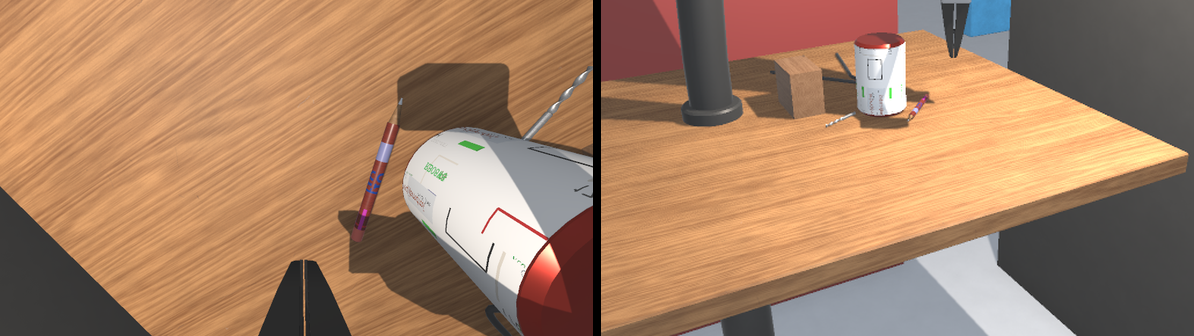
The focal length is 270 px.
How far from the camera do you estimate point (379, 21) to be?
160mm

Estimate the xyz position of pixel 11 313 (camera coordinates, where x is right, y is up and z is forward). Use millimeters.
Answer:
(-358, -183, 342)

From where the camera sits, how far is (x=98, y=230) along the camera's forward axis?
0.20m

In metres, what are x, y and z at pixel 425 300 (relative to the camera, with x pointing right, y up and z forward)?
(0.106, -0.108, 0.223)

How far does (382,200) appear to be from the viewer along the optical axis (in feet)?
0.64

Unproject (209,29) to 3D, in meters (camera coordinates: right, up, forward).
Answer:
(-0.052, 0.083, 0.161)

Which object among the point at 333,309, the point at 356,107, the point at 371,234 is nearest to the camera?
the point at 333,309

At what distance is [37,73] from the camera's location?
0.17 metres

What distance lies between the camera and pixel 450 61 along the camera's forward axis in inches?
6.58

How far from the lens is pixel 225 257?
0.21 metres

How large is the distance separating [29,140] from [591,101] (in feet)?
1.22

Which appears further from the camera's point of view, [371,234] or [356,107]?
[371,234]

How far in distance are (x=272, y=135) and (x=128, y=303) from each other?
0.607 feet

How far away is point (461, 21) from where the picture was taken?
16.0 centimetres

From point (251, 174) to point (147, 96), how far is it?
3.28 inches

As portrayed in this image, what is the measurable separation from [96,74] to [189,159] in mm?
77

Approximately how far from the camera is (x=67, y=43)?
0.16 metres

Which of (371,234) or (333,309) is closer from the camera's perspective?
(333,309)

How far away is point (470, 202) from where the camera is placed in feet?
0.39

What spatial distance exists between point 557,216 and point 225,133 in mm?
165

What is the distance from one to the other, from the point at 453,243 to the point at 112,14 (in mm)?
225

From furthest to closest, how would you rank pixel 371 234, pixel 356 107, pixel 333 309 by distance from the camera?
pixel 371 234, pixel 356 107, pixel 333 309
